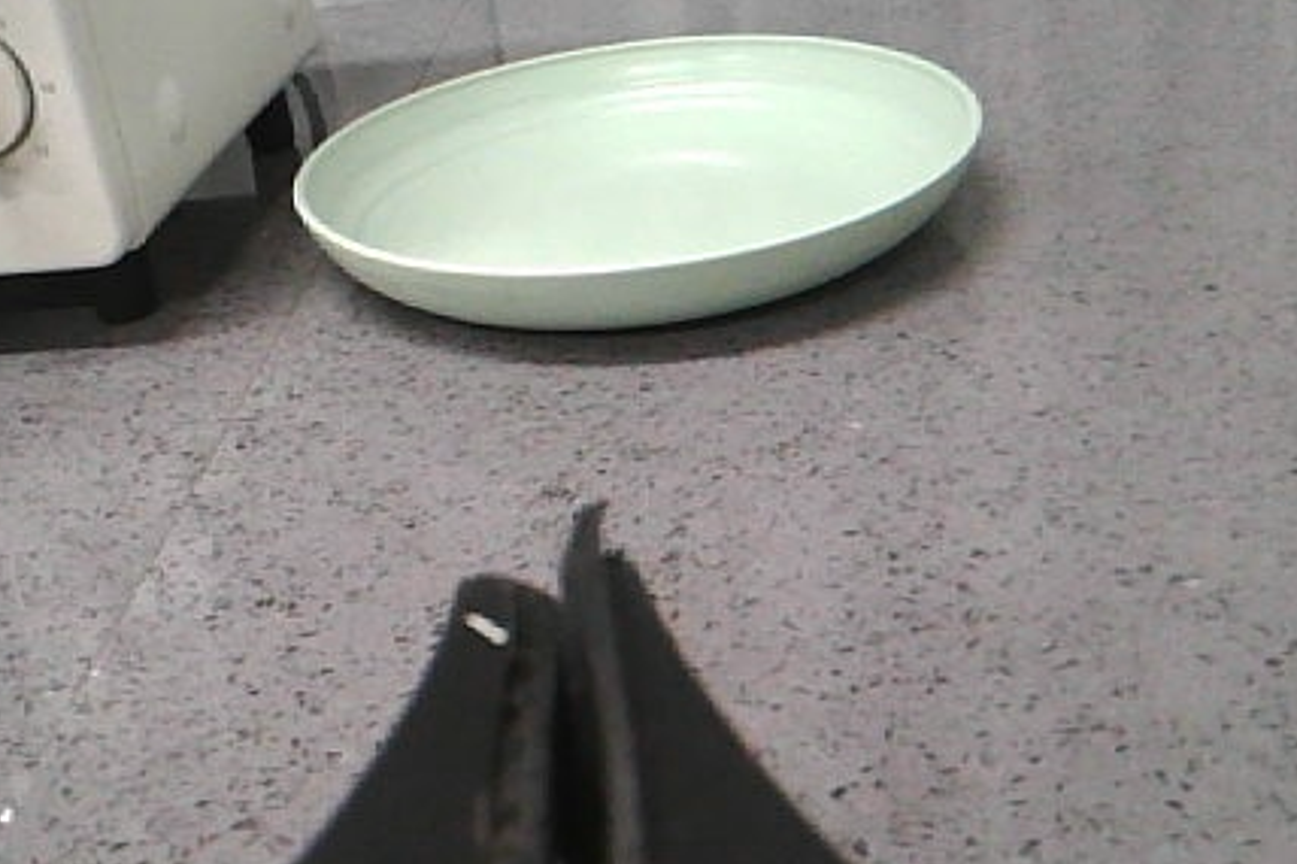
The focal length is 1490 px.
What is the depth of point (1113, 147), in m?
0.450
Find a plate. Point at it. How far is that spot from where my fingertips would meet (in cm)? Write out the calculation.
Where the fingertips would meet: pixel (562, 686), depth: about 11.7 cm
Plate: pixel (719, 174), depth: about 46.1 cm
Ahead = object depth - fingertip depth = 46.1 - 11.7 = 34.4 cm
Right of the fingertips: about 5.8 cm
Down from the fingertips: about -6.4 cm
Distance = sqrt(ahead^2 + right^2 + down^2) = sqrt(34.4^2 + 5.8^2 + (-6.4)^2) = 35.5 cm
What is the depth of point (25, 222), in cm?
39.1
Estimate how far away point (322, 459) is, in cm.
34.2
